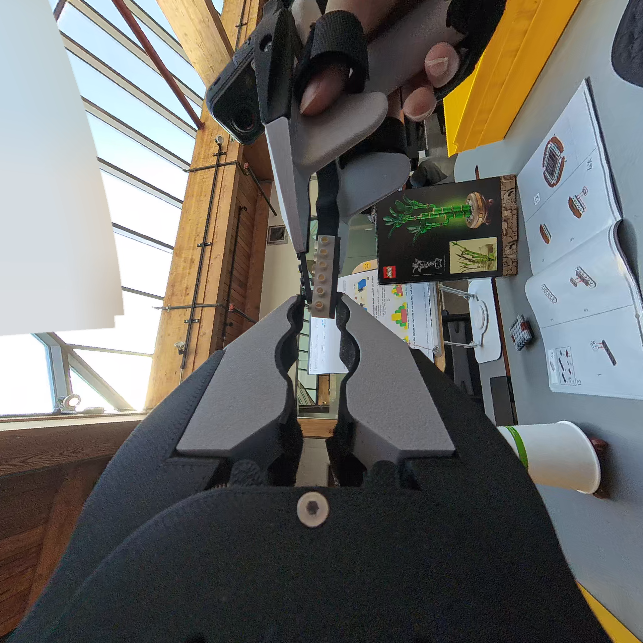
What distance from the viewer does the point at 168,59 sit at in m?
4.716

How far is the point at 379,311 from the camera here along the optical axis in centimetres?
72.0

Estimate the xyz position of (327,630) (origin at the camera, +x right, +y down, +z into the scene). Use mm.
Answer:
(1, 43, 38)

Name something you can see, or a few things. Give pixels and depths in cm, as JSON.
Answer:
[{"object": "yellow bin", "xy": [501, 79], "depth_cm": 43.2}, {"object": "grey studded brick", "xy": [323, 278], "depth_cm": 14.7}]

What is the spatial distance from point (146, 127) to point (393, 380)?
5.903 meters

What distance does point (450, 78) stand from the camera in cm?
15.4

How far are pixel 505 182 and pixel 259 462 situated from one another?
0.651m

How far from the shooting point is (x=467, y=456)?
0.205 feet

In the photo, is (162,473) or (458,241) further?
(458,241)

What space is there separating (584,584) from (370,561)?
58.3 cm

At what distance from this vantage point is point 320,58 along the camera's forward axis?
0.420 feet

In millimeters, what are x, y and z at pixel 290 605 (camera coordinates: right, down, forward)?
(-5, 42, 40)

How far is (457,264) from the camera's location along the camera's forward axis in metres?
0.542

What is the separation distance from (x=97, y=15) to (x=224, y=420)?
674.3 centimetres

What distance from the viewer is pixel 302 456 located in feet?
15.327

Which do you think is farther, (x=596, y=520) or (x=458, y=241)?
(x=458, y=241)

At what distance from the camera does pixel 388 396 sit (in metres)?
0.077
